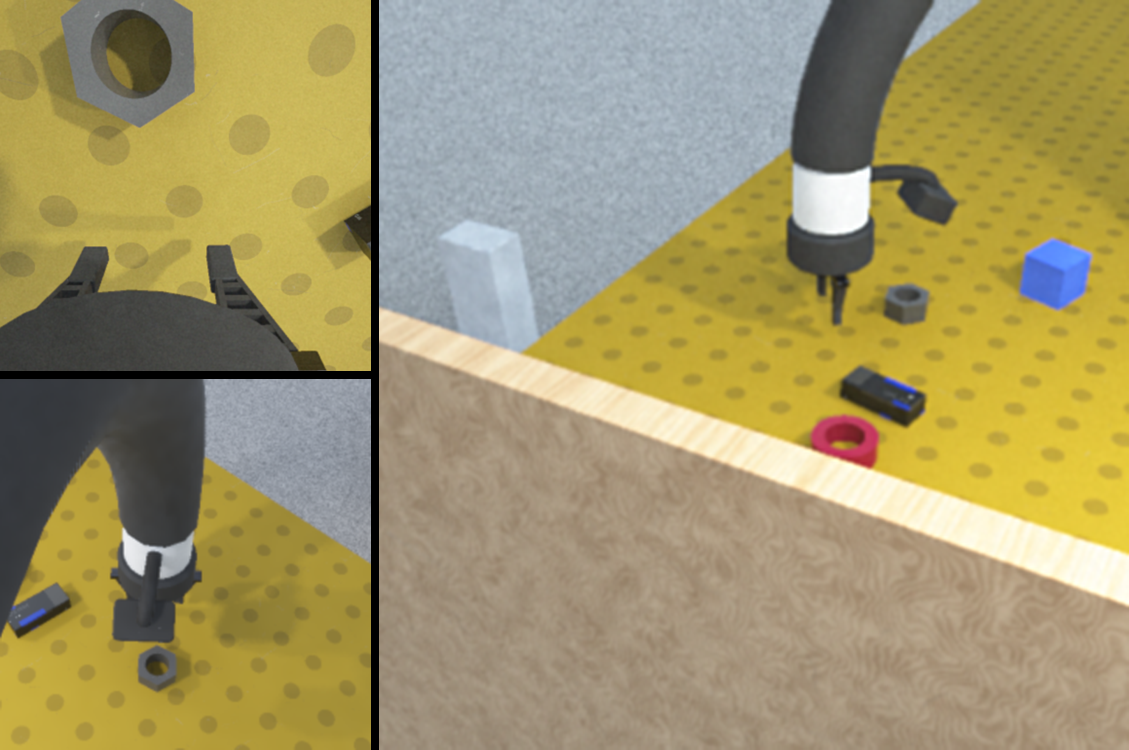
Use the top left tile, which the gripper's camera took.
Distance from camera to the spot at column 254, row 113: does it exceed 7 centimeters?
yes
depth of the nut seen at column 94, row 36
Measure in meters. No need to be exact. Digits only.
0.08
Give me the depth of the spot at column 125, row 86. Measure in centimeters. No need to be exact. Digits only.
10
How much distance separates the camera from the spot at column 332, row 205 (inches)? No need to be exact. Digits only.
5
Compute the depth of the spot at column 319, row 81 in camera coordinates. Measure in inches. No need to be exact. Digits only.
4
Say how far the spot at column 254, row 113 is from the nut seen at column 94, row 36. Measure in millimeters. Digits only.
66
